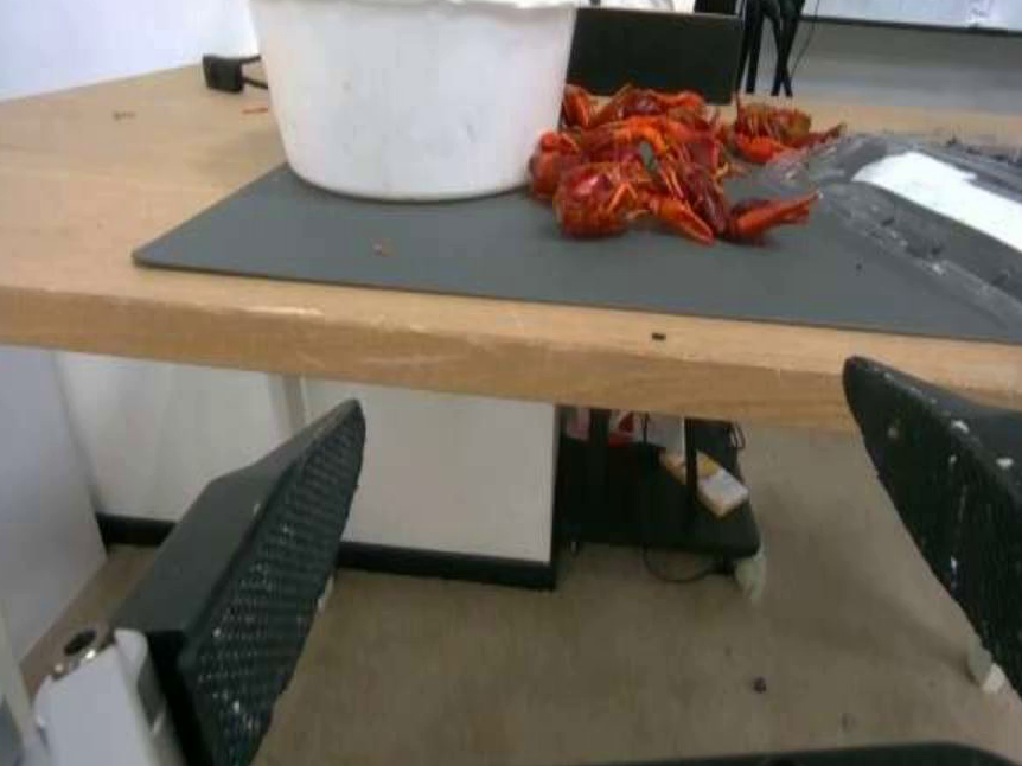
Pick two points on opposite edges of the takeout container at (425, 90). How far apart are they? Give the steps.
True size ≈ 18.4 cm
Endpoints: (267, 80), (560, 99)
Apparent size = sqrt((560 - 267)^2 + (99 - 80)^2) = 294 px
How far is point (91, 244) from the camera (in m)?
0.30
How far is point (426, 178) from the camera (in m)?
0.35
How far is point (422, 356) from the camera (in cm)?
24.1
